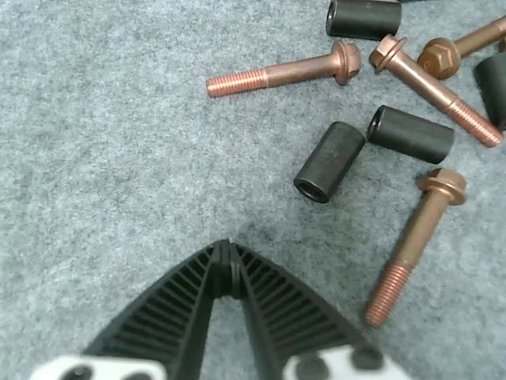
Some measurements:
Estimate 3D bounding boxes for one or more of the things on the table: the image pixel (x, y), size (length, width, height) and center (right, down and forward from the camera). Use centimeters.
copper flange bolt: [442, 188]; [7.3, 1.8, 1.6]; [6.9, 2.5, 15.3] cm
copper flange bolt: [343, 62]; [7.3, 1.6, 1.6]; [1.4, -5.7, 17.5] cm
copper flange bolt: [388, 54]; [7.3, 1.6, 1.6]; [8.8, -4.5, 17.5] cm

